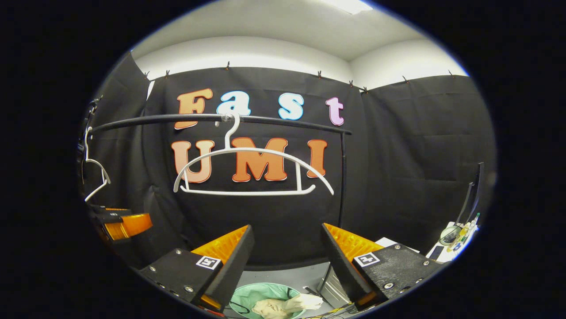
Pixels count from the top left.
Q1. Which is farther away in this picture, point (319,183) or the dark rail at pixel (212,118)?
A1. point (319,183)

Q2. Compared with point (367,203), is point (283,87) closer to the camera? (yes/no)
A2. Yes

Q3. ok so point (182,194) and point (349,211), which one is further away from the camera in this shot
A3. point (349,211)

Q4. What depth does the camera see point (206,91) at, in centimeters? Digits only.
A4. 80.2

